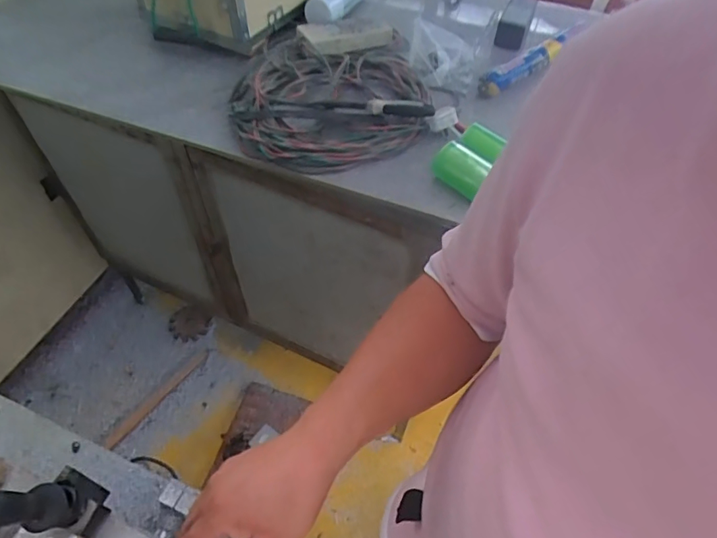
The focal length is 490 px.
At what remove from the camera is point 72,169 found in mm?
1087

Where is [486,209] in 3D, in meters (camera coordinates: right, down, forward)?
(0.097, -0.045, 0.368)

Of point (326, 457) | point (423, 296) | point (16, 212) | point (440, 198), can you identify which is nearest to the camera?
point (326, 457)

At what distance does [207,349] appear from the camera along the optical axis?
1.575 meters

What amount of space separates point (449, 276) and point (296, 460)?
7.90 inches

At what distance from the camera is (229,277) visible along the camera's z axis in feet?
3.844

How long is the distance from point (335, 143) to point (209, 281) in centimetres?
60.7

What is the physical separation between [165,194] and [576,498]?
0.940m

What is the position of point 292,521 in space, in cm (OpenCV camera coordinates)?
(-4.8, 18.6, 35.8)

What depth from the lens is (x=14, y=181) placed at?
1.104 metres

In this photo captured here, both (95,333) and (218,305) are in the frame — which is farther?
(95,333)

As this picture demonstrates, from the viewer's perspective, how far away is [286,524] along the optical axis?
0.355m

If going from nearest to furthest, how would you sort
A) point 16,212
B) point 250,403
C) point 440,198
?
point 440,198 → point 16,212 → point 250,403

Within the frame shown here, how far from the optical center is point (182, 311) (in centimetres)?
163.7

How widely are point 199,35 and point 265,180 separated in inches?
14.05

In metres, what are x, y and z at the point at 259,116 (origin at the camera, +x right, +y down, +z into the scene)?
(-0.155, -0.240, 0.765)

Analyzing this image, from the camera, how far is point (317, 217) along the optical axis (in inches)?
32.83

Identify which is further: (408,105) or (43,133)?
(43,133)

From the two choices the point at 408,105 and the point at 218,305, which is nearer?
the point at 408,105

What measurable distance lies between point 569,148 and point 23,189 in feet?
4.113

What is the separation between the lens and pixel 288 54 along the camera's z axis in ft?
2.880

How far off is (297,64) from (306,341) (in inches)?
24.18

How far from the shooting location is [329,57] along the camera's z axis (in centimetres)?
87.6
